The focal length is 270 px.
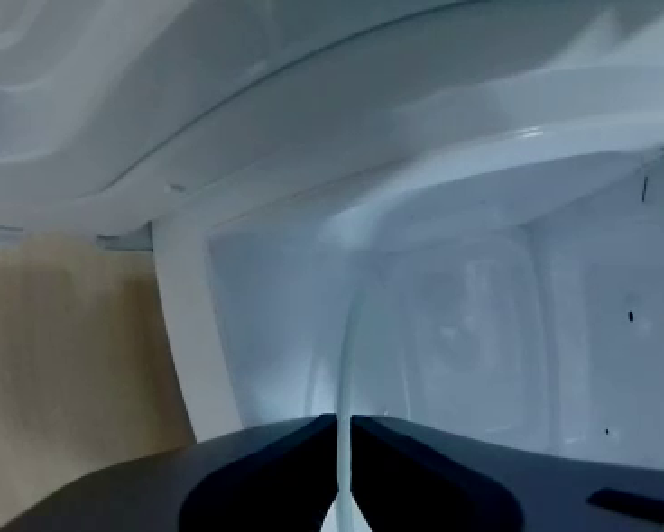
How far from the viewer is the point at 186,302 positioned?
87 millimetres

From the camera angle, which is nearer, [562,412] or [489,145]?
[489,145]

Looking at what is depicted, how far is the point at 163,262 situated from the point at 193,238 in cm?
1.6

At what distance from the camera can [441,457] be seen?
0.06 meters

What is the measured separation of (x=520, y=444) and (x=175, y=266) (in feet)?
1.21

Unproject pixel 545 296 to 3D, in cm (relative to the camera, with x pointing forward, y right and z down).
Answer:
(23.2, 21.8, 2.9)

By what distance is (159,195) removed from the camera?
7.0 centimetres

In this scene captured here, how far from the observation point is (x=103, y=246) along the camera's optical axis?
85 millimetres

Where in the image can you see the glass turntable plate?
[347, 348]

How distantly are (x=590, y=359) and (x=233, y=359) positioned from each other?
27.6 cm

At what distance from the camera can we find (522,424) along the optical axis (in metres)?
0.24

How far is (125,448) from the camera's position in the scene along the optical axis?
0.08 m

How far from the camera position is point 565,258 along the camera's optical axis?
0.652ft

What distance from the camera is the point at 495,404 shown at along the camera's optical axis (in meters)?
0.25

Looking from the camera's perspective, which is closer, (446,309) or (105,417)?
(105,417)

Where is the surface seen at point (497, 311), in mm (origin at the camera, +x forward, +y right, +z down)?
(261, 177, 47)

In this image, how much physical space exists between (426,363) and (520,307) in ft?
0.39

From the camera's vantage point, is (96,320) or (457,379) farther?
(457,379)
